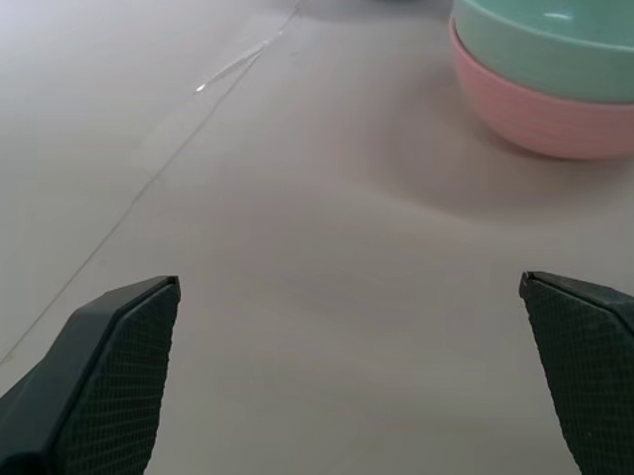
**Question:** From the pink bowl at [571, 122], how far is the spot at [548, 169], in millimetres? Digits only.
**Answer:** 41

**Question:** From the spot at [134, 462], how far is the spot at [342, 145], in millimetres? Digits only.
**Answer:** 250

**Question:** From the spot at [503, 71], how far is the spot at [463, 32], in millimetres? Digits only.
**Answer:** 31

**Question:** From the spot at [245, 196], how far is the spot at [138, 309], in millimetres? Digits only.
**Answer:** 210

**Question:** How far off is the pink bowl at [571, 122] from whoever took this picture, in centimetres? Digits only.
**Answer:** 23.8

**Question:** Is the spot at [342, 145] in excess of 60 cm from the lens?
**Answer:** Nope.

